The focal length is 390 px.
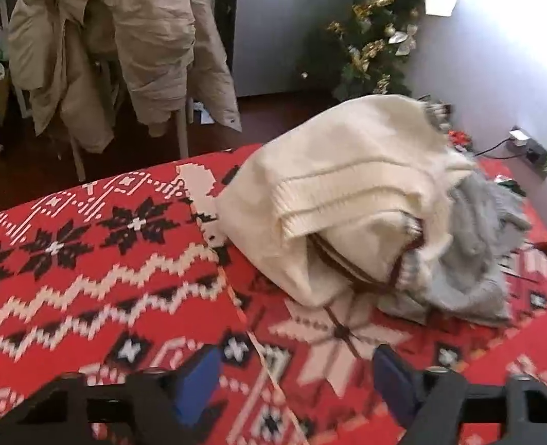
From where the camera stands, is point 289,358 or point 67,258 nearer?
point 289,358

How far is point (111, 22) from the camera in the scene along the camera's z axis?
768 millimetres

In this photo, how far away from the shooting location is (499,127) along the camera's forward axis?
1020mm

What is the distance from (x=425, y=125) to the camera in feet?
1.05

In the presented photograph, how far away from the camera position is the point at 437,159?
0.31m

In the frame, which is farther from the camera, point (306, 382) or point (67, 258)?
point (67, 258)

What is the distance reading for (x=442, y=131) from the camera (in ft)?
1.02

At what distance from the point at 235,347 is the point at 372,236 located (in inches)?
4.88

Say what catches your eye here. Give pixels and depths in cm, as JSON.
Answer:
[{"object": "red patterned cover", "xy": [104, 264], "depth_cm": 28.5}]

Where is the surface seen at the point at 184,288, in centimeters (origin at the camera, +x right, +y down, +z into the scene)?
(-6.7, 4.8, 27.9)

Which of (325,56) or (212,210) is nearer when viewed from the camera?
(212,210)

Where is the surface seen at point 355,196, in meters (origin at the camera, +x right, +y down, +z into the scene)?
(0.062, -0.020, 0.289)

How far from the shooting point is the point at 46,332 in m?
0.24

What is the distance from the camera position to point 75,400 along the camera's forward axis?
0.08 m

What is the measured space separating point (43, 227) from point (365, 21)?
125.9 cm

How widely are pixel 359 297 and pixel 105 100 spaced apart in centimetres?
91.2

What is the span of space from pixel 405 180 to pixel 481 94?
3.324 ft

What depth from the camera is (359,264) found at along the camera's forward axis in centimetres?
27.9
